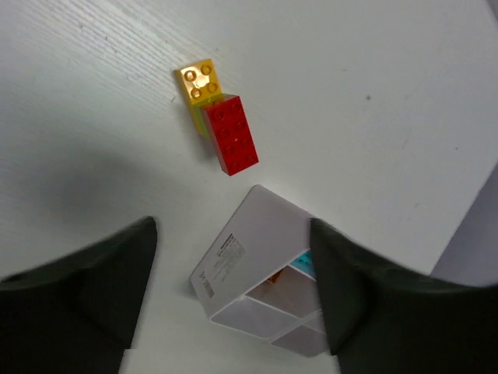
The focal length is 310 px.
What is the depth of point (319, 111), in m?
0.366
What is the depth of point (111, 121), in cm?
27.1
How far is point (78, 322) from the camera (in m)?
0.077
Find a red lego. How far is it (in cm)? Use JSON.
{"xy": [223, 116], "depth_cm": 25.2}
